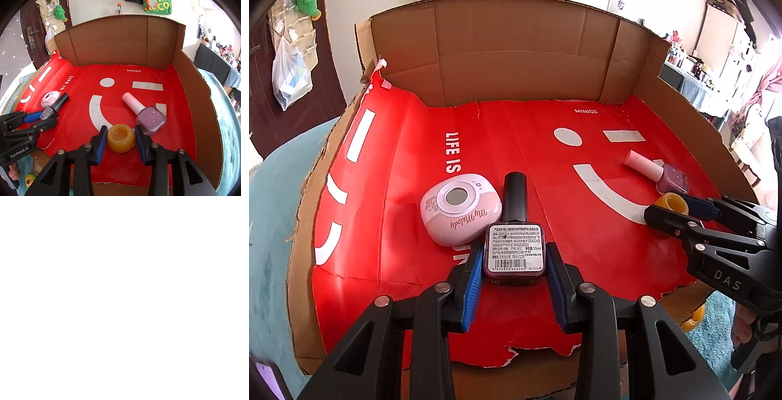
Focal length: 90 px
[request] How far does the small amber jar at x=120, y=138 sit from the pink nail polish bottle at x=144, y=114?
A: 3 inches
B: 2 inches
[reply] B
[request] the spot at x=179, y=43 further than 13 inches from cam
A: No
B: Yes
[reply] A
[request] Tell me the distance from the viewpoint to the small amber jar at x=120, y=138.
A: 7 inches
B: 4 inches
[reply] B
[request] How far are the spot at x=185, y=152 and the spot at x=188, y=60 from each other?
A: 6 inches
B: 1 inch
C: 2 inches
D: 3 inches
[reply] A
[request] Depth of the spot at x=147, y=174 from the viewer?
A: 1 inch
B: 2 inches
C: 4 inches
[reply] C
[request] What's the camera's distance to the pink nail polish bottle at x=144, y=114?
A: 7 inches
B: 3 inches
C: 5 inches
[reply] C
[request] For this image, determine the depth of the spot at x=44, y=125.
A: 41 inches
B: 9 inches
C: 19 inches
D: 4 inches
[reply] D
